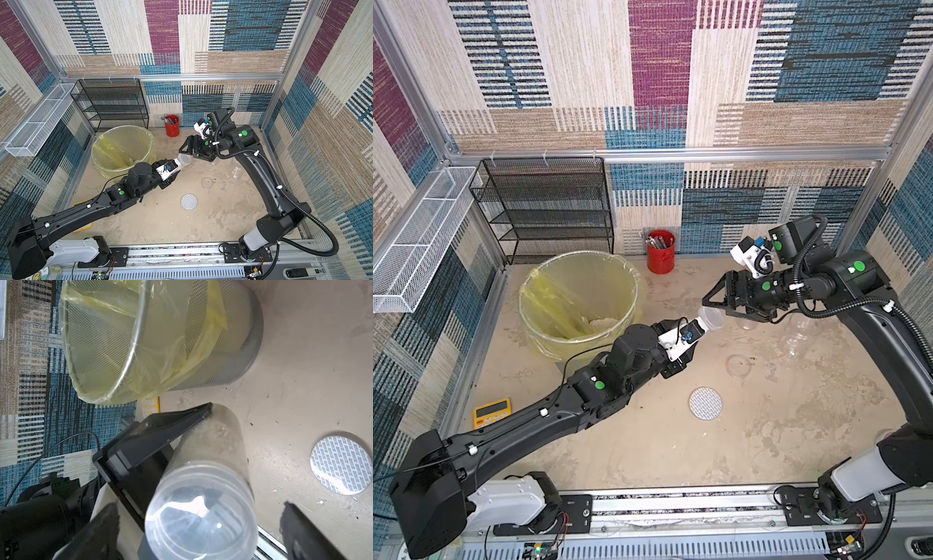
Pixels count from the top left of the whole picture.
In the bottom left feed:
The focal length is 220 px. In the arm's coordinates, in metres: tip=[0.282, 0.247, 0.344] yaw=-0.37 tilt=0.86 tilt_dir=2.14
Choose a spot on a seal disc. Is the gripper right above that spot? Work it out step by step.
Seal disc: at (341, 463)
Going straight down, the gripper lands at: (220, 507)
Error right in the image ≈ -0.012 m (as if seen from straight overhead; perspective puts the point's pixel right of the landing spot)
Error up in the image ≈ -0.049 m (as if seen from straight overhead; perspective puts the point's pixel above the landing spot)
Image right, in the arm's axes = (cos(yaw), sin(yaw)) = (cos(-0.37), sin(-0.37)) = (0.932, -0.362)
Image up, in the arm's axes = (-sin(yaw), cos(yaw)) = (0.362, 0.932)
Move = error right × image right + error up × image up = -0.012 × (0.932, -0.362) + (-0.049) × (0.362, 0.932) = (-0.029, -0.041) m
New position = tip + move = (0.282, 0.247) + (-0.029, -0.041) = (0.253, 0.206) m
Distance to move = √((-0.029)² + (-0.041)²) = 0.050 m
Lined up (within 0.02 m)? 0.050 ≥ 0.02, so no
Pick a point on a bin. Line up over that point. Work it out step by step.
Bin: at (229, 341)
Going straight down, the gripper lands at: (220, 507)
Error right in the image ≈ -0.148 m (as if seen from straight overhead; perspective puts the point's pixel right of the landing spot)
Error up in the image ≈ 0.129 m
Image right, in the arm's axes = (cos(yaw), sin(yaw)) = (cos(-0.37), sin(-0.37)) = (0.932, -0.362)
Image up, in the arm's axes = (-sin(yaw), cos(yaw)) = (0.362, 0.932)
Move = error right × image right + error up × image up = -0.148 × (0.932, -0.362) + 0.129 × (0.362, 0.932) = (-0.091, 0.174) m
New position = tip + move = (0.282, 0.247) + (-0.091, 0.174) = (0.191, 0.421) m
Distance to move = √((-0.091)² + 0.174²) = 0.196 m
Lined up to begin with (within 0.02 m)? 0.196 ≥ 0.02, so no
